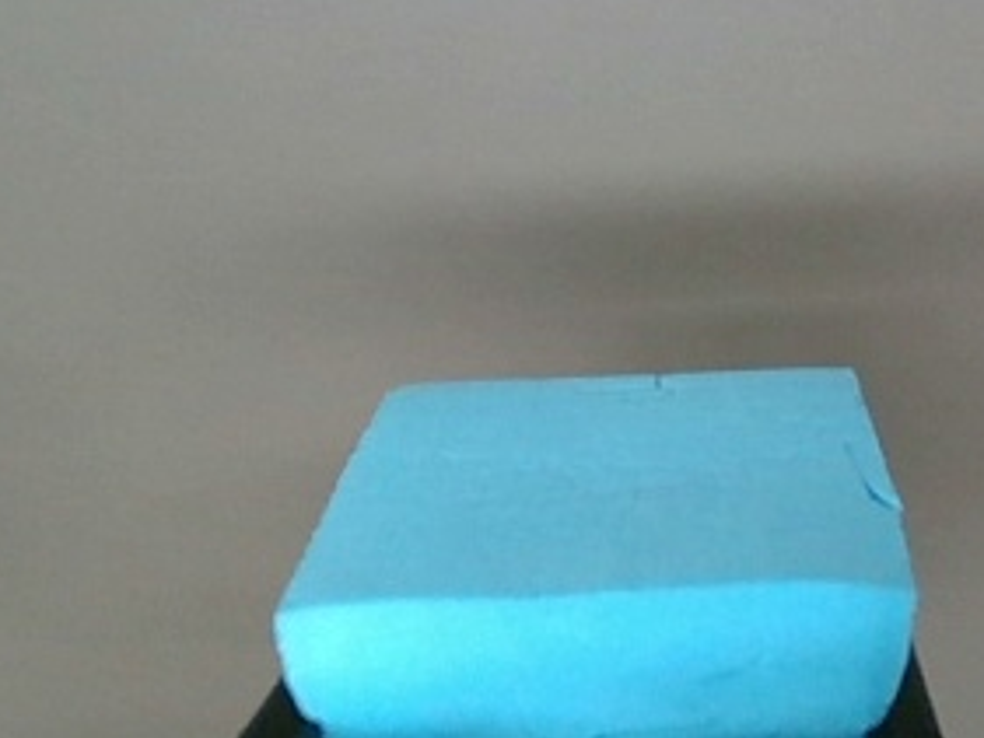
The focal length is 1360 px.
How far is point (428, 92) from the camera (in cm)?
35.9
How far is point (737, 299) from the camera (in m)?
0.369
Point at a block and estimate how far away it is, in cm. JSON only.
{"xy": [597, 613], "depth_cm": 13.0}
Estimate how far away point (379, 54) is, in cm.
35.7
